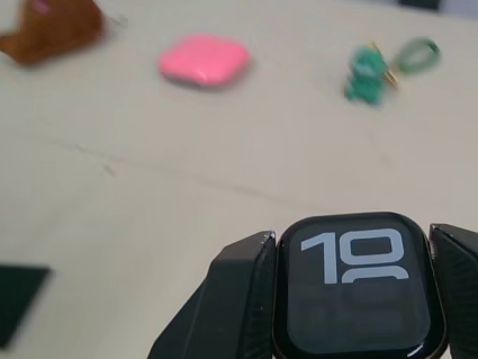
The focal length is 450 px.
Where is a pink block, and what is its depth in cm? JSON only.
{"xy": [204, 60], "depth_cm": 42.9}
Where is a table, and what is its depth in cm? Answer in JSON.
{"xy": [117, 186], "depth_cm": 32.9}
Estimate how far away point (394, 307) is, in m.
0.09
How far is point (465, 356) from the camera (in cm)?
7.9
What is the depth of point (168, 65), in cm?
42.9
